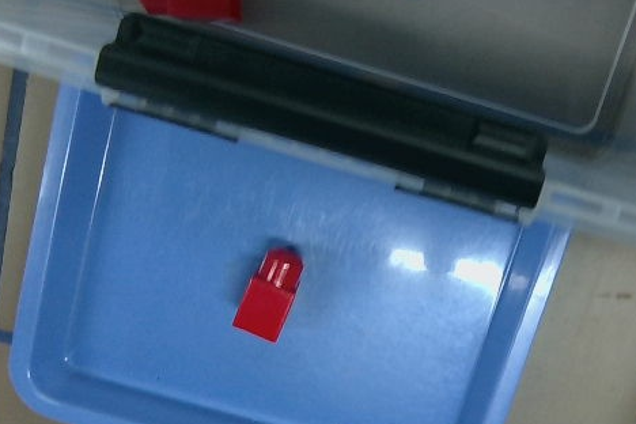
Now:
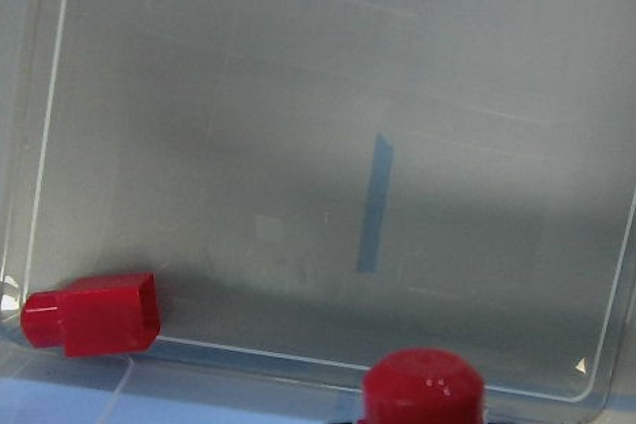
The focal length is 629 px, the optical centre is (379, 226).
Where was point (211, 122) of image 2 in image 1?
out of view
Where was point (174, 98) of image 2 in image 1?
out of view
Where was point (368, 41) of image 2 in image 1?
out of view
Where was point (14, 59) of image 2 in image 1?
out of view
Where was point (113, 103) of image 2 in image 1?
out of view
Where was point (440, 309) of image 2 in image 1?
[472, 35]
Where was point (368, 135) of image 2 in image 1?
out of view
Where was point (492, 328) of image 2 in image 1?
[514, 58]
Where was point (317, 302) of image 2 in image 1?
[369, 16]
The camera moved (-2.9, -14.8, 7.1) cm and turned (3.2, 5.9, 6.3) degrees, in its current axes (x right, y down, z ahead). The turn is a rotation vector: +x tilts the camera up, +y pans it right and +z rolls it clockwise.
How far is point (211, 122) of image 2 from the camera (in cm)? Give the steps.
Match in image 1: out of view, so can't triangulate
Estimated depth ~ 31.6 cm
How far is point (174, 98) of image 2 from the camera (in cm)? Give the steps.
Match in image 1: out of view, so can't triangulate
Estimated depth ~ 31.2 cm
